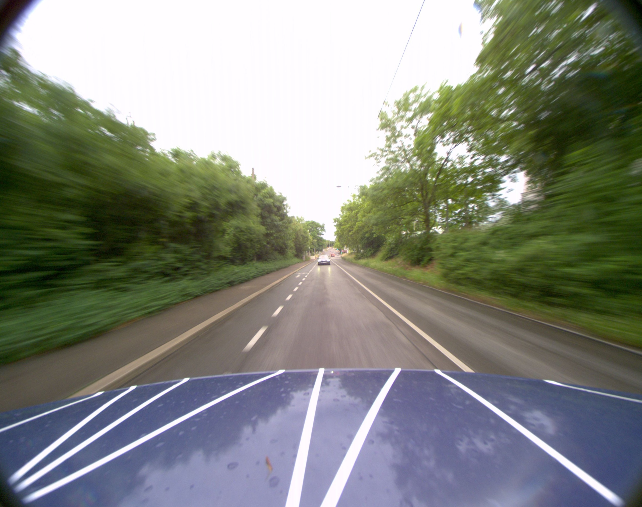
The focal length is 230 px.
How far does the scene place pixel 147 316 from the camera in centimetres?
502

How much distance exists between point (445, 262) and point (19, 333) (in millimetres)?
12373

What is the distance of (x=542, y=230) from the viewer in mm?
7580

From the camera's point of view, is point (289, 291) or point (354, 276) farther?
point (354, 276)

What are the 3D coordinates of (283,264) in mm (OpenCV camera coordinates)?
(-3913, 814, 22618)

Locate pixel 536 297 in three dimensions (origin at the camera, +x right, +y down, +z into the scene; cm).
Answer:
(545, 106, 574)

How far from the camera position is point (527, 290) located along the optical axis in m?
6.26

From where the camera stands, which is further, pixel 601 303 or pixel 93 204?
pixel 93 204

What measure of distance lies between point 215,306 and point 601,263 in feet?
31.1

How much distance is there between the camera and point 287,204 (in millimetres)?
20298

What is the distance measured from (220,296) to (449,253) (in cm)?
997

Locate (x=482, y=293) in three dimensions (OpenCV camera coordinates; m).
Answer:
(5.58, 1.32, 7.85)

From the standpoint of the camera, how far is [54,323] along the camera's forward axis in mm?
3715

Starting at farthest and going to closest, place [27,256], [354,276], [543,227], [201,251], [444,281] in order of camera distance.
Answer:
1. [354,276]
2. [444,281]
3. [201,251]
4. [543,227]
5. [27,256]

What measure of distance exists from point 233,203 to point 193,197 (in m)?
2.28

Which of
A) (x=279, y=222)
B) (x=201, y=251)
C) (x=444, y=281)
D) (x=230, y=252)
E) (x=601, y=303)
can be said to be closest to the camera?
(x=601, y=303)

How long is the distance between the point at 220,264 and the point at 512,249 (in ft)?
41.3

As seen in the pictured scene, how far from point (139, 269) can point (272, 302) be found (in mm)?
3871

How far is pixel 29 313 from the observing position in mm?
4074

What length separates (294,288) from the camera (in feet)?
36.6

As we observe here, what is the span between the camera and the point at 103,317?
4.28 metres

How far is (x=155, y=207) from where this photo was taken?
21.6 ft

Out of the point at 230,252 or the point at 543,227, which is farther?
the point at 230,252
